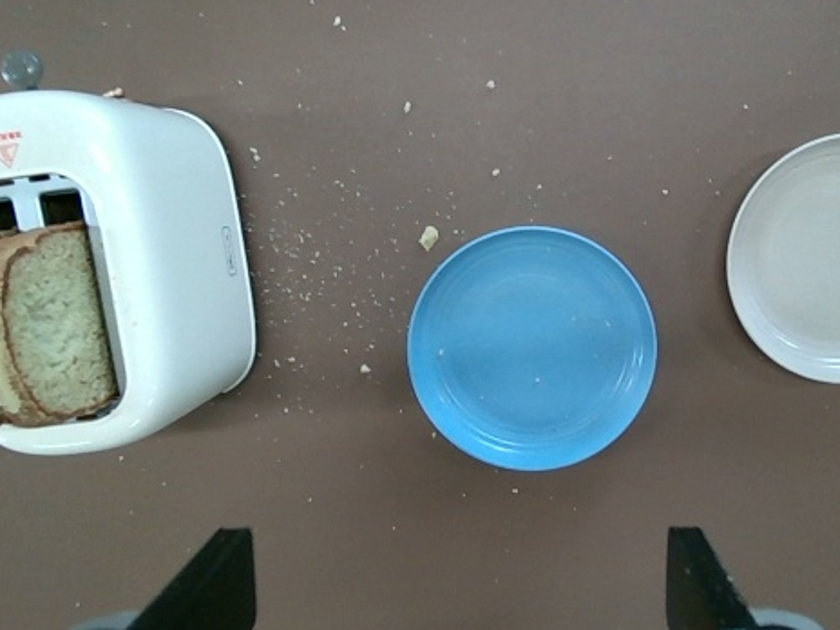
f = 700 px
Swinging the camera right or left would put the toaster farther from the centre of view. Which is it?
A) right
B) left
A)
If I poke the toaster on its right side, will it slide toward the centre of the photo?
A) yes
B) no
B)
